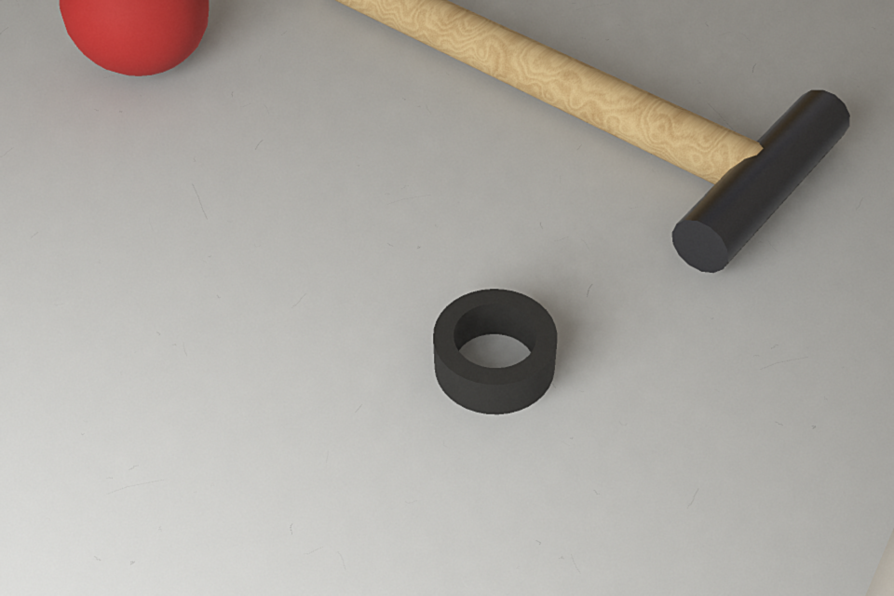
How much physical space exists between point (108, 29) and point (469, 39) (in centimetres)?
17.4

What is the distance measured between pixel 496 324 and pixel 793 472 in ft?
0.413

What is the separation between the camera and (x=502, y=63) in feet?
1.746

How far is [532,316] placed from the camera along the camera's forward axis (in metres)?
0.423

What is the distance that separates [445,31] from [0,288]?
0.245 meters

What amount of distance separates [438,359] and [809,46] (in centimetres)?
29.0

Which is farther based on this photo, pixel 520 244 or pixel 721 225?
pixel 520 244

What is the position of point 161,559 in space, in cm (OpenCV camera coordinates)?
(-9.9, 9.1, 37.8)

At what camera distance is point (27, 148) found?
20.65 inches

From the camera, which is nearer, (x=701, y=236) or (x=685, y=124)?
(x=701, y=236)

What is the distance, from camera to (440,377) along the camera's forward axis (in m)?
0.419

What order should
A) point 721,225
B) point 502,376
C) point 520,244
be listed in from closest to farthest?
point 502,376, point 721,225, point 520,244

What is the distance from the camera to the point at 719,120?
0.528 m

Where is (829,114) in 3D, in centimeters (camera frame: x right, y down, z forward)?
(17.3, -8.3, 49.1)

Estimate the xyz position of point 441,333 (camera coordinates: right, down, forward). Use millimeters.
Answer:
(-2, 14, 418)

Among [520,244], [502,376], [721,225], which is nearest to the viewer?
[502,376]

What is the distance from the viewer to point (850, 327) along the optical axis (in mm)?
440

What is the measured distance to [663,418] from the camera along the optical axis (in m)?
0.413

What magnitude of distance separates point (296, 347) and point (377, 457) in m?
0.063

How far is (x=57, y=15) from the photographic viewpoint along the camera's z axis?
0.599m

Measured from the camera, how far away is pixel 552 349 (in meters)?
0.412

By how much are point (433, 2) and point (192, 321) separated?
0.216 m

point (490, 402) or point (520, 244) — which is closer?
point (490, 402)
